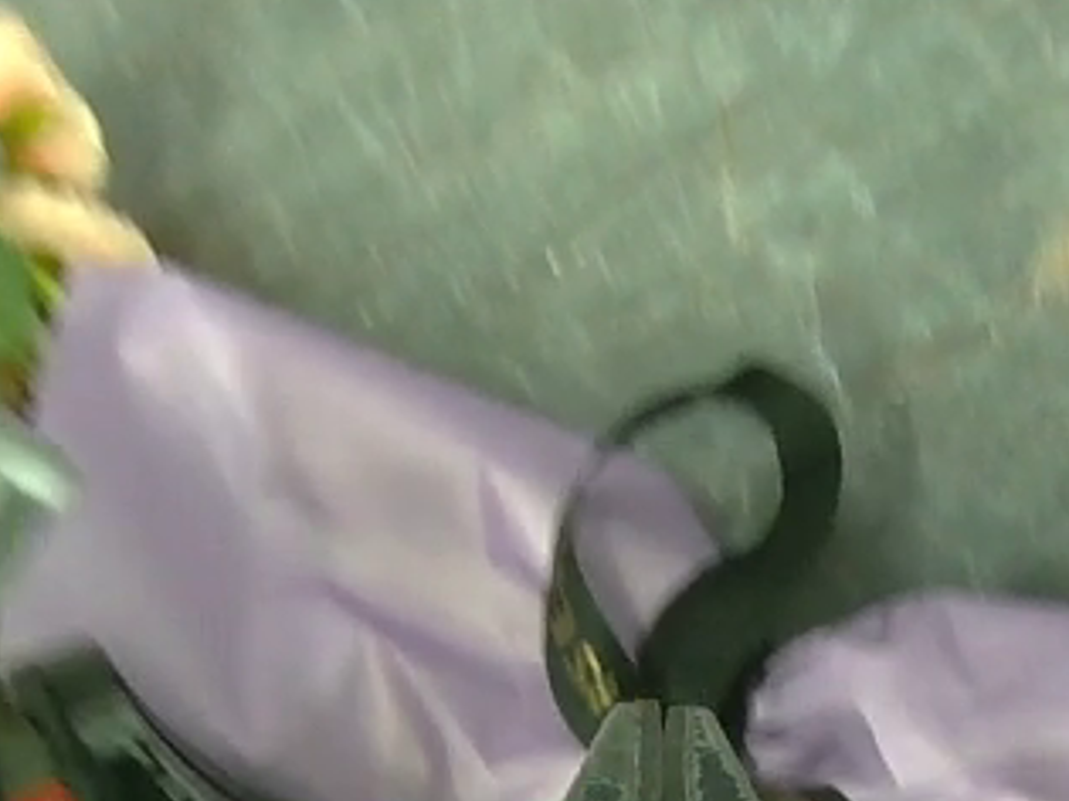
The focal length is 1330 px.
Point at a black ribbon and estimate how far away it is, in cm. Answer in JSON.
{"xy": [707, 646], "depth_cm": 27.7}
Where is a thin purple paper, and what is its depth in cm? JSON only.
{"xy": [300, 544], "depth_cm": 30.5}
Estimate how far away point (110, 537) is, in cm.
30.2
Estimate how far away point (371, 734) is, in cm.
28.6
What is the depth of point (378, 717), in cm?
28.7
